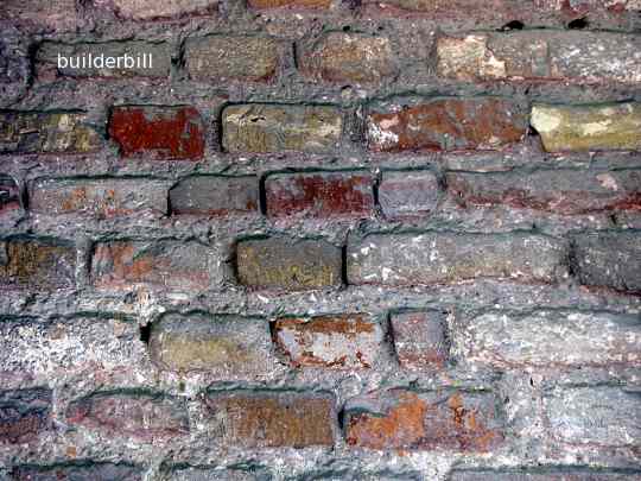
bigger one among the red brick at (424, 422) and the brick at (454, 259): the brick
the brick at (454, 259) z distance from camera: 104 centimeters
